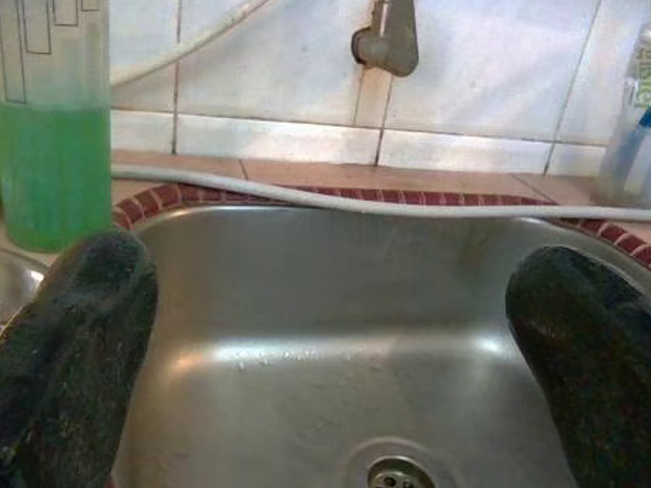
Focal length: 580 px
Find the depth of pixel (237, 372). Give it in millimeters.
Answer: 481
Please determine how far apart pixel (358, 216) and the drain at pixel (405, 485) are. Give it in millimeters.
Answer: 209
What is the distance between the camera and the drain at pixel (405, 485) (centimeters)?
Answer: 42.6
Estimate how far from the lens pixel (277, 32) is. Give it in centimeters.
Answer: 47.6
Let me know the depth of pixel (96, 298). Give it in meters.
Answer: 0.075
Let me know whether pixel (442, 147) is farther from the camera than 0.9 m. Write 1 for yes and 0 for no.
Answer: 0
